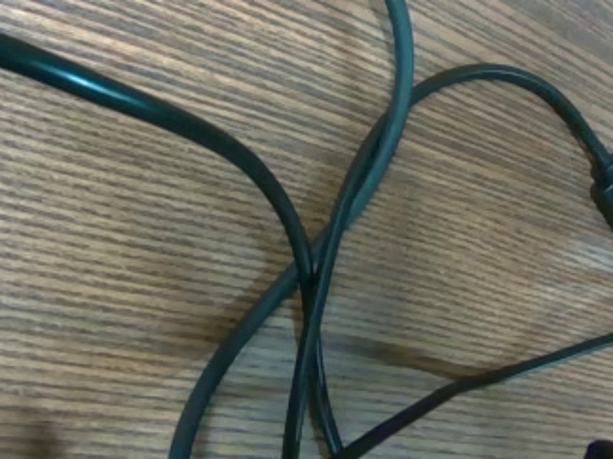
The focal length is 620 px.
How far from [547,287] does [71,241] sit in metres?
0.130

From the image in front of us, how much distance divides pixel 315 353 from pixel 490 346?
5.5cm

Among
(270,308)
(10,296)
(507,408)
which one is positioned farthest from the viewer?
(507,408)

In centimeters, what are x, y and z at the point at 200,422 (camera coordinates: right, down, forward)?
(-2.3, 4.2, 13.1)

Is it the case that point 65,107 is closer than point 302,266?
Yes

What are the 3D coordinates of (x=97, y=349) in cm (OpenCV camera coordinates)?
(-4.1, 2.4, 11.9)

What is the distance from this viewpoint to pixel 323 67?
0.139 metres

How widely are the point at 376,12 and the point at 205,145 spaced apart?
5.2 centimetres

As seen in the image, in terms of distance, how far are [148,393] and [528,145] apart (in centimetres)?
11.7

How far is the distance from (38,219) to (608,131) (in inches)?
6.21

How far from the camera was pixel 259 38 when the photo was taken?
0.429ft

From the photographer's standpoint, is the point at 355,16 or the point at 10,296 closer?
the point at 10,296

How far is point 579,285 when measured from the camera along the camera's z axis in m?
0.184

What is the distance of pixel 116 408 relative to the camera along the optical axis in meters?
0.122

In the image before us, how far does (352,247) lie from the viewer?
0.145 meters

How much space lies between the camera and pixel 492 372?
0.170 metres

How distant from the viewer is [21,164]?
0.111m

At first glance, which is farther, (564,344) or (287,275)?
(564,344)

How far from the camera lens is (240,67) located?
129 millimetres

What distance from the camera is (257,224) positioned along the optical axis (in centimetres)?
13.4

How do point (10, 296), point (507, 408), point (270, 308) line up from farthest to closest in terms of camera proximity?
1. point (507, 408)
2. point (270, 308)
3. point (10, 296)

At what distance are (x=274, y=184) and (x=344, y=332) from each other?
0.040 meters

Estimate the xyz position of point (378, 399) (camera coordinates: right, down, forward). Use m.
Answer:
(0.018, 0.042, 0.152)
